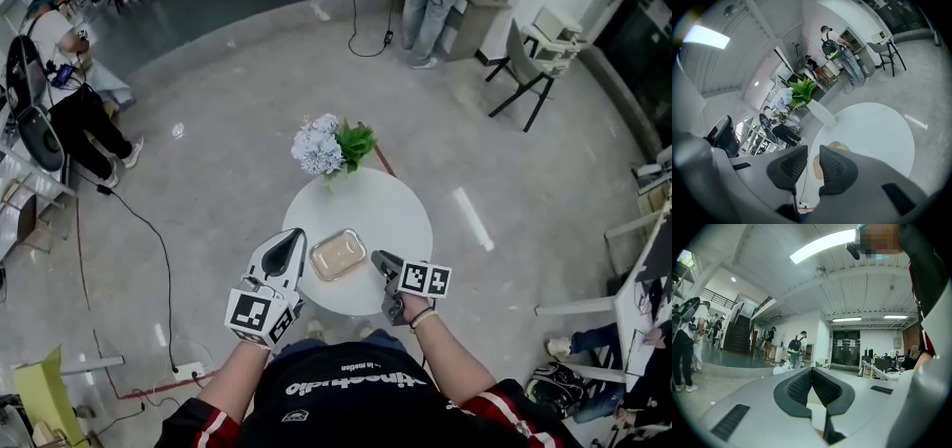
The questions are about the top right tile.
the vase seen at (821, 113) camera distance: 34.0 centimeters.
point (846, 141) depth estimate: 28.3 centimeters.
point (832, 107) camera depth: 196.4 centimeters.
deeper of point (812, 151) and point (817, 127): Point (817, 127).
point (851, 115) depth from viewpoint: 34.9 centimeters.
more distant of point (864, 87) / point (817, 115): Point (864, 87).
